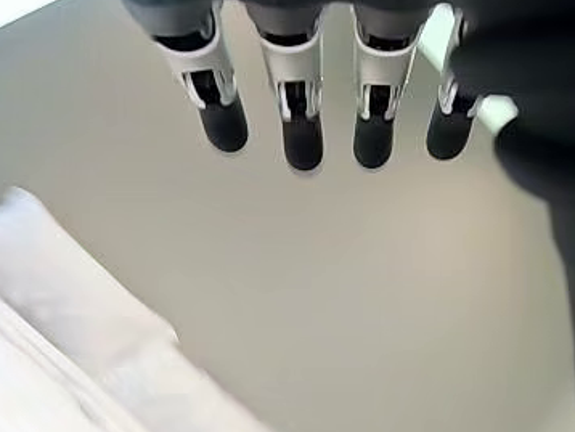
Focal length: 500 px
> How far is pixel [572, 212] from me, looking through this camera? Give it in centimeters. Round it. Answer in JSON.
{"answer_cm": 7}
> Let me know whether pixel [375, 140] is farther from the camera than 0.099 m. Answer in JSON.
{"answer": true}
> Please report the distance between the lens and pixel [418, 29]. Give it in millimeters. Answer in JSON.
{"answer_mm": 131}
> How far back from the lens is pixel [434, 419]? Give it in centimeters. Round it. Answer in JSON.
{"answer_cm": 84}
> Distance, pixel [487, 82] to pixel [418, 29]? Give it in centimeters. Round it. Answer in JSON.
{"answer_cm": 7}
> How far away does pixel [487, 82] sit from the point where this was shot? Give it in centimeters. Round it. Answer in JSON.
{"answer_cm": 6}
